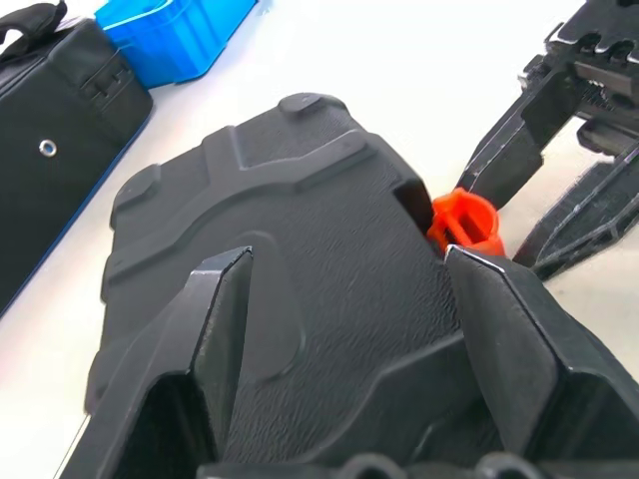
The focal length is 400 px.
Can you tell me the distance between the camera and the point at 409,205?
15.3 cm

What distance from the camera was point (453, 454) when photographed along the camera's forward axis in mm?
102

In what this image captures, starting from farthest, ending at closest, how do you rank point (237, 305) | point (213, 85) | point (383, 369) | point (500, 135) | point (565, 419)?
point (213, 85) > point (500, 135) > point (383, 369) > point (237, 305) > point (565, 419)

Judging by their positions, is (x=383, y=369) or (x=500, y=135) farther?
(x=500, y=135)

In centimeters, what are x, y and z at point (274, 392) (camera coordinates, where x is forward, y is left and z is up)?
(12.4, 1.4, -4.8)

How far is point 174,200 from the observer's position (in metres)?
0.208

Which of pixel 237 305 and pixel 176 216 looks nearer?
pixel 237 305

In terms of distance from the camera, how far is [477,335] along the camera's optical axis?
0.282ft

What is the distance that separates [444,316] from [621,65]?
0.308ft

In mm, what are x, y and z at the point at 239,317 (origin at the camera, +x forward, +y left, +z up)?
(89, 18, -17)

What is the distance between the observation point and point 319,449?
110 mm

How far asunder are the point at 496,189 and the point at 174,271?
0.450 feet

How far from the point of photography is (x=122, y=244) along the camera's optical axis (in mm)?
198

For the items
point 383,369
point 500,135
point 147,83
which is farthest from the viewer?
point 147,83

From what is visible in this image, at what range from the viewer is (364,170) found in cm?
16.9

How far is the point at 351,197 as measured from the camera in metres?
0.162

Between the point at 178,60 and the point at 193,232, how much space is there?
345 millimetres

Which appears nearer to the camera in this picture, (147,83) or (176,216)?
(176,216)

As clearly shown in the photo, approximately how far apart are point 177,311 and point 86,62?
405 millimetres

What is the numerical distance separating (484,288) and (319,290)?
0.066 metres

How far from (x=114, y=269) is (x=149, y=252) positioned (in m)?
0.020

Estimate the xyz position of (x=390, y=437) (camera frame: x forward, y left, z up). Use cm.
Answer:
(10.8, -2.0, -5.4)

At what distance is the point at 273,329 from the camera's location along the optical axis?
13.6cm
